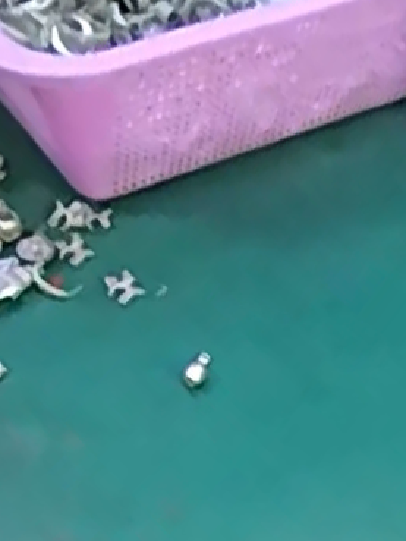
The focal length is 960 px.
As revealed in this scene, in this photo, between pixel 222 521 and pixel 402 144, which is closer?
pixel 222 521

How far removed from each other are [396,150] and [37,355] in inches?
7.75

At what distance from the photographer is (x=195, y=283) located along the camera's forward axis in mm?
369

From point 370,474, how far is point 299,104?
0.18 metres

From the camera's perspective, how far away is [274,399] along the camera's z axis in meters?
0.32

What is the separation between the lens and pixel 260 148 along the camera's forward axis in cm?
43.4

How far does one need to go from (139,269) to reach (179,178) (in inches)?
2.48

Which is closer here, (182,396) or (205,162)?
(182,396)

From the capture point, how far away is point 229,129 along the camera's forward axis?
0.41 meters

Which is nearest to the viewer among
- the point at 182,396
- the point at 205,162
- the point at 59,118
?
the point at 182,396

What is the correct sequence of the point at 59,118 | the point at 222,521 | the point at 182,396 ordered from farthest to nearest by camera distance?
the point at 59,118
the point at 182,396
the point at 222,521

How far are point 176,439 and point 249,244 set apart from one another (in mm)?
105

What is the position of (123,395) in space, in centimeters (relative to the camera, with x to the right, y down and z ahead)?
(-2.7, 4.3, 33.0)

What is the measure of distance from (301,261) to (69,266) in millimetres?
92

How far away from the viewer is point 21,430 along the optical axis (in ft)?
1.05

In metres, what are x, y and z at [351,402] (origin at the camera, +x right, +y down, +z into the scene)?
(0.050, 0.045, 0.323)

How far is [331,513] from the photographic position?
0.949 feet

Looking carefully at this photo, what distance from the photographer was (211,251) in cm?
38.7

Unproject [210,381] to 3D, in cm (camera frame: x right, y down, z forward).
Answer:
(0.3, 3.9, 33.0)

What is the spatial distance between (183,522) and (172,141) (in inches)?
6.65

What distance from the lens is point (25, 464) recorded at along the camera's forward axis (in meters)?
0.31

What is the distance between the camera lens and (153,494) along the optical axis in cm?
30.1

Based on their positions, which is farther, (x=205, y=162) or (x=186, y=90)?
(x=205, y=162)
